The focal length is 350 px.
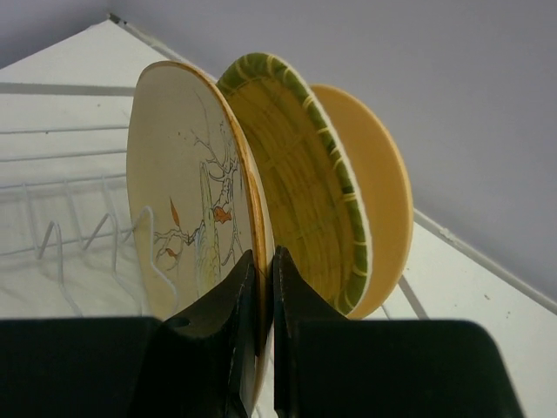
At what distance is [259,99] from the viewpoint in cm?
20.6

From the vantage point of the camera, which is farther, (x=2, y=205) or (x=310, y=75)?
(x=310, y=75)

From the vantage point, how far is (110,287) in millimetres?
293

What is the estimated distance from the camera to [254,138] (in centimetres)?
22.6

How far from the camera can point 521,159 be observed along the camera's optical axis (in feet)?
1.446

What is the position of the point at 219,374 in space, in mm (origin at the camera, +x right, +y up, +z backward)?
(-11, -30, -63)

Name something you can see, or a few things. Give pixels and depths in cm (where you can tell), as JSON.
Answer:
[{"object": "peach plate", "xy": [379, 192], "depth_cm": 22.3}, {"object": "white wire dish rack", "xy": [78, 226]}, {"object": "yellow-olive ribbed plate", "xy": [296, 192]}]

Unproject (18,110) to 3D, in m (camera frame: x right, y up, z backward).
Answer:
(-0.262, 0.101, -0.340)

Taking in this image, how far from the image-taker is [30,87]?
1.179 ft

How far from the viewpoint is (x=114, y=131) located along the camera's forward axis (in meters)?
0.377

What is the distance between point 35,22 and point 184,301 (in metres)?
0.390

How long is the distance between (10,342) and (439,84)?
0.468 metres

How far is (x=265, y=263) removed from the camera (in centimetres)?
12.0

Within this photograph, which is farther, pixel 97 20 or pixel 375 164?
pixel 97 20

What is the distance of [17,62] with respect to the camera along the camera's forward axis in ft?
1.219

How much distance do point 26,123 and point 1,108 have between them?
0.084ft

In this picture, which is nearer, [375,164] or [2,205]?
[375,164]

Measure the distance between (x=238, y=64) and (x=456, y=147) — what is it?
0.370 m
